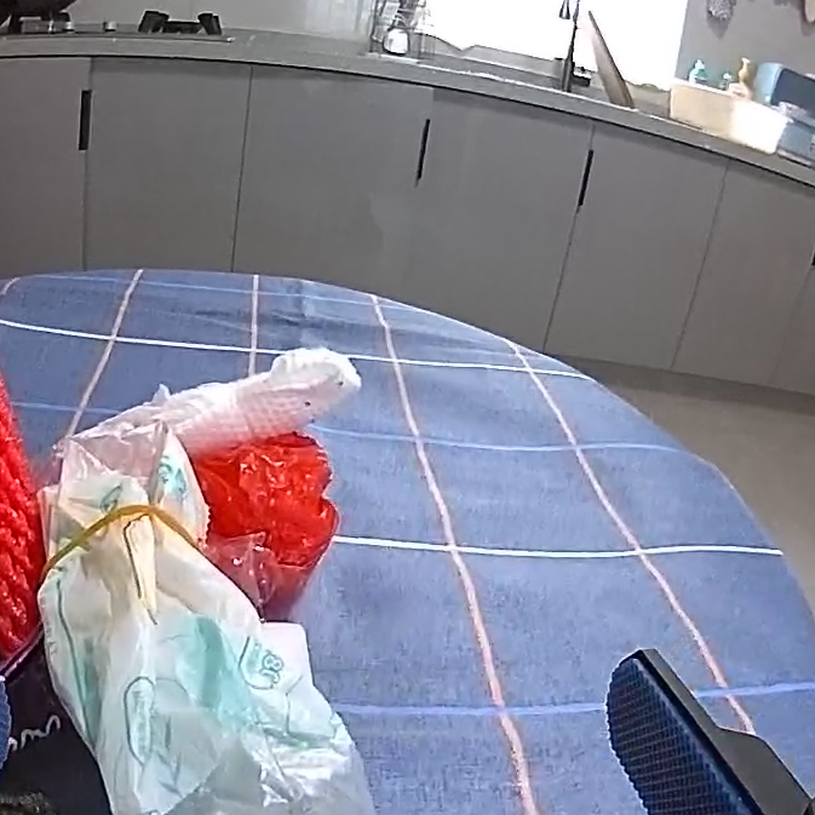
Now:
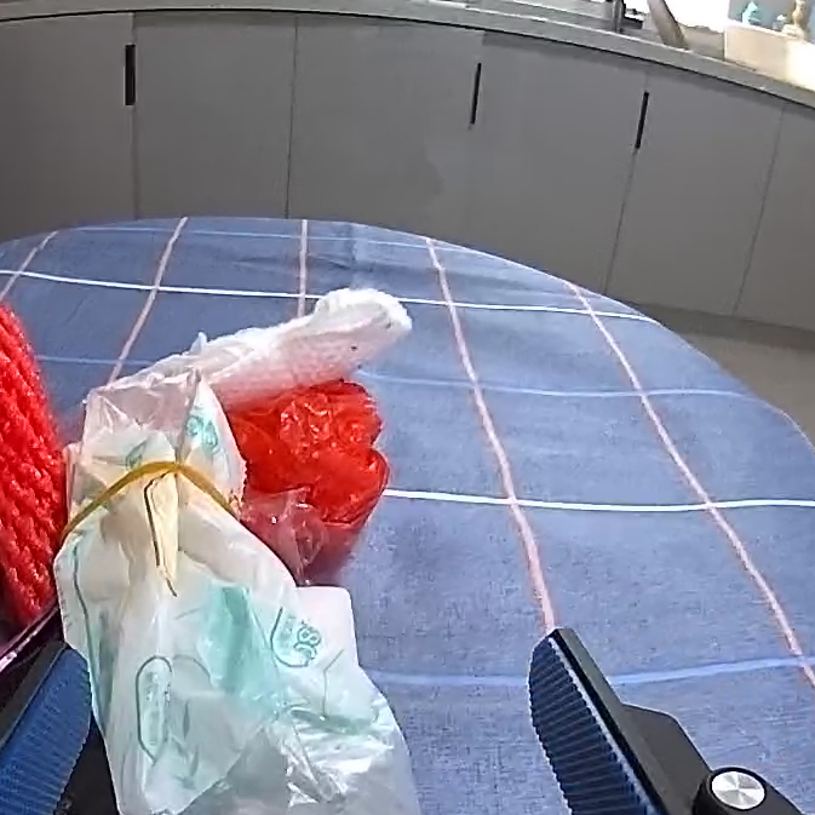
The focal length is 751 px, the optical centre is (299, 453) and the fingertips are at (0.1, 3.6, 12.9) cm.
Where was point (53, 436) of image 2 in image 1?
[28, 479]
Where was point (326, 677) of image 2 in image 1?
[289, 699]
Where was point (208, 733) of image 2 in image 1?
[189, 744]
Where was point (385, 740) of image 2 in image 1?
[343, 753]
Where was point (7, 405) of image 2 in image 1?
out of view
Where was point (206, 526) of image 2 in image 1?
[179, 564]
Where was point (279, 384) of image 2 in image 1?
[237, 436]
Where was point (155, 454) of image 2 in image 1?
[130, 498]
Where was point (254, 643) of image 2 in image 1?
[228, 666]
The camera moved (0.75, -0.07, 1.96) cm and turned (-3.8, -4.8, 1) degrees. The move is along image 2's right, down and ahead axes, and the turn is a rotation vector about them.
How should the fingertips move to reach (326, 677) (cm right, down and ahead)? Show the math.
In image 1: (289, 699)
Lens distortion: too large to triangulate
Depth ≈ 14.1 cm
Right of the camera = (x − centre x) × depth ÷ focal length = (326 − 299) × 14.1 ÷ 751 = 0.5 cm
Down from the camera = (y − centre y) × depth ÷ focal length = (677 − 453) × 14.1 ÷ 751 = 4.2 cm
From the fingertips = (right, down, depth) − fingertips = (0.5, 4.2, 14.1) − (0.1, 3.6, 12.9) = (0.4, 0.6, 1.2) cm
Is that point where the fingertips would close? maybe
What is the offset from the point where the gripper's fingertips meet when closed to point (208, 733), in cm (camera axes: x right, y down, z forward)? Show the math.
In image 1: (189, 744)
Lens distortion: large, but it has little effect on this depth
Corrected for the turn = (189, 744) rotated by (3.8, 4.8, -1) degrees = (259, 687)
Shift in x = 259 − 208 = 51 px
Pixels from centre = 259 − 299 = -40 px
Depth = (focal length × move right − pixels from centre × move ahead) ÷ shift = (751 × 0.75 − (-40) × 1.96) ÷ 51 = (563.25 − (-78.4)) ÷ 51 = 641.65 ÷ 51 = 12.6 cm
Right of the camera ≈ -1.6 cm
Down from the camera ≈ 5.0 cm
From the fingertips = (right, down, depth) − fingertips = (-1.6, 5.0, 12.6) − (0.1, 3.6, 12.9) = (-1.7, 1.4, -0.3) cm
Is that point where the fingertips would close? maybe
